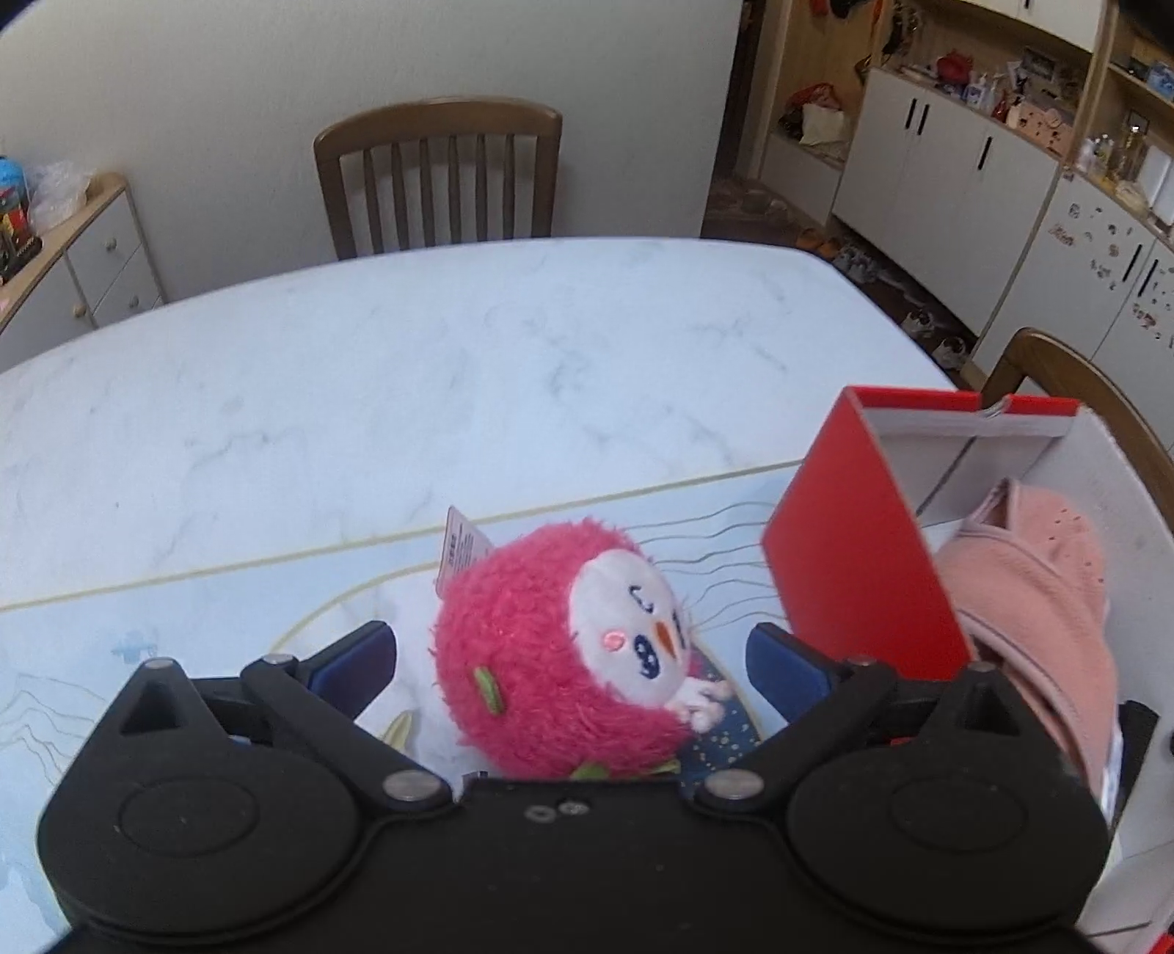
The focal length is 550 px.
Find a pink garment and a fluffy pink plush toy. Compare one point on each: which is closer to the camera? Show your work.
Pink garment: pixel (1021, 571), depth ≈ 20.0 cm
Fluffy pink plush toy: pixel (564, 647), depth ≈ 15.3 cm
Compare the depths: 15.3 < 20.0
Closer: fluffy pink plush toy
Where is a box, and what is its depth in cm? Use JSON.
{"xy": [845, 561], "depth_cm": 19.7}
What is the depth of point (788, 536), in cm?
24.5
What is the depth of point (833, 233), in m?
2.202
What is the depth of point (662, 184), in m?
1.110
